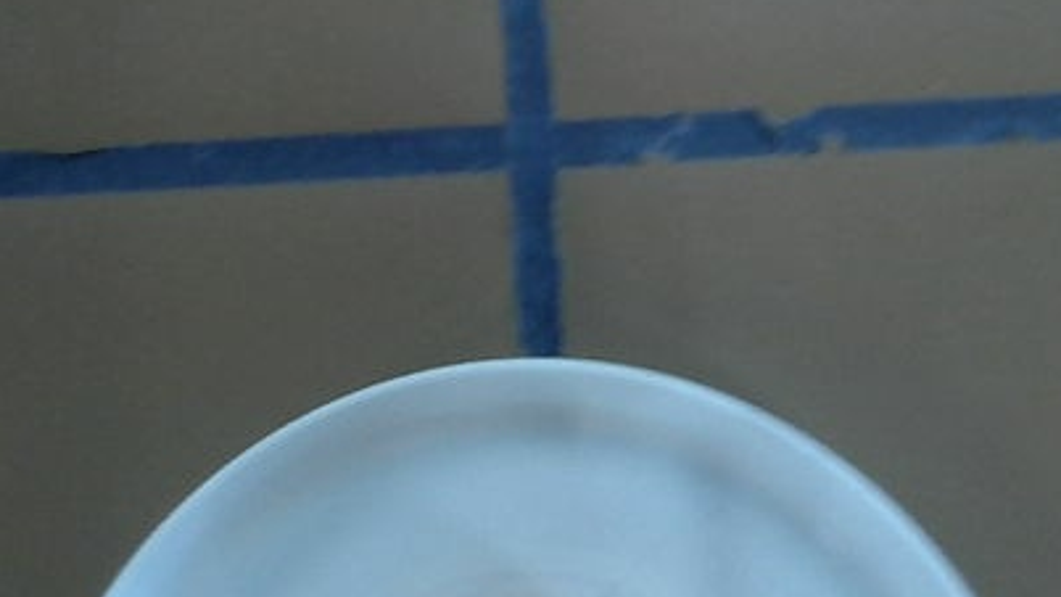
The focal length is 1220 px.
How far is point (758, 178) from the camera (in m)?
0.25
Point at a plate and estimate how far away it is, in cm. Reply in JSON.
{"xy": [610, 511], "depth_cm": 23.7}
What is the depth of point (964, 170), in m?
0.25
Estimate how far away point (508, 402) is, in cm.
23.1
